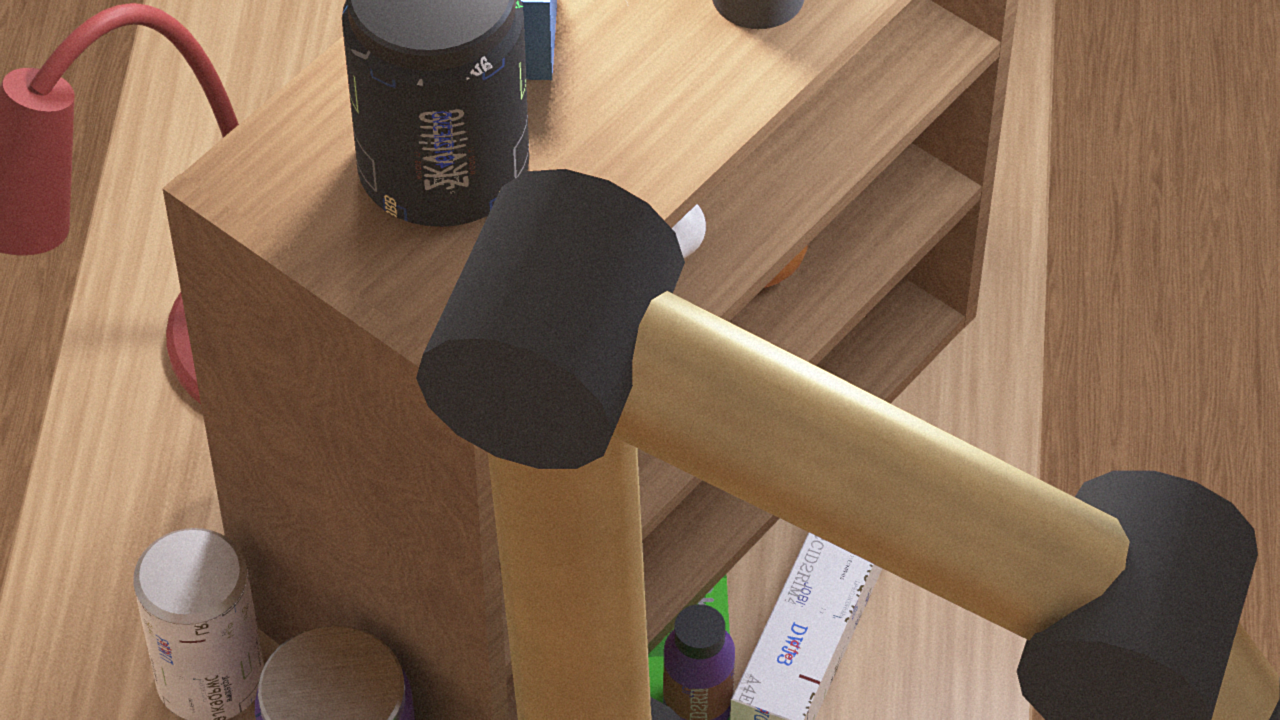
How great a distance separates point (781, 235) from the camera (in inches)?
75.82

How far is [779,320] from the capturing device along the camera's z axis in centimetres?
205.9

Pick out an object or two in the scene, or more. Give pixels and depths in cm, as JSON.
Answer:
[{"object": "can", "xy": [199, 624], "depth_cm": 197.1}]

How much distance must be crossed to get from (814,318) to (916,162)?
0.139 metres

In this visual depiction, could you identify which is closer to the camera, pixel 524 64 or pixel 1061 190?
pixel 524 64

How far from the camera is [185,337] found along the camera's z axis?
221.3cm

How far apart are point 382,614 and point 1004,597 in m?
0.525

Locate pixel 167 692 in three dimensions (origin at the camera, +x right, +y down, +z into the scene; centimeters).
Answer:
(-28.3, 19.9, 204.7)

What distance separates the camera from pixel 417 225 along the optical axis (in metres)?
1.758

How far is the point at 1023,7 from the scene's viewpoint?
7.892ft

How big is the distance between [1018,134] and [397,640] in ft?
2.069

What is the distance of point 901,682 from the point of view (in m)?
2.083

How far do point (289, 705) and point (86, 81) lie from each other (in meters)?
1.730

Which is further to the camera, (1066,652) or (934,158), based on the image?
(934,158)

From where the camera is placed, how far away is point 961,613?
2112 mm

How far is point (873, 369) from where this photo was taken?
220.4 centimetres

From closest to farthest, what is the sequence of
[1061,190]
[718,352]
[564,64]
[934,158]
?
[718,352]
[564,64]
[934,158]
[1061,190]

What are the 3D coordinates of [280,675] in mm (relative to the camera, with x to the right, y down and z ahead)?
(-203, 179, 1935)
